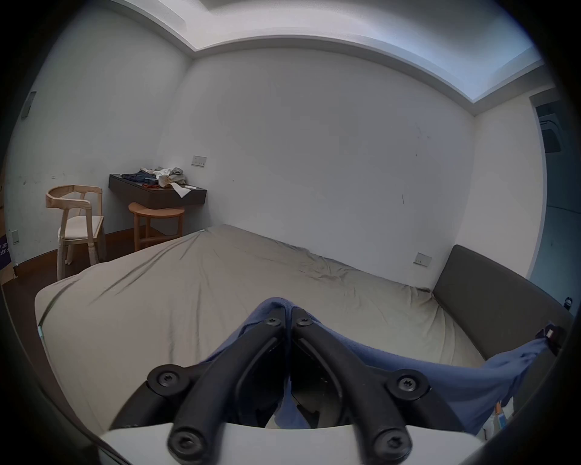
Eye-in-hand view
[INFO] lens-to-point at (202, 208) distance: 1.51 metres
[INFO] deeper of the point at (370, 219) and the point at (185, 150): the point at (185, 150)
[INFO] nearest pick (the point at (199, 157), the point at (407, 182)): the point at (407, 182)
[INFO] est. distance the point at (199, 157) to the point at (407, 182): 1.85 metres
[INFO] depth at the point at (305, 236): 1.36 metres
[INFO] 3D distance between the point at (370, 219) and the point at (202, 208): 1.49 metres
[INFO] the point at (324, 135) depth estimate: 1.18 metres
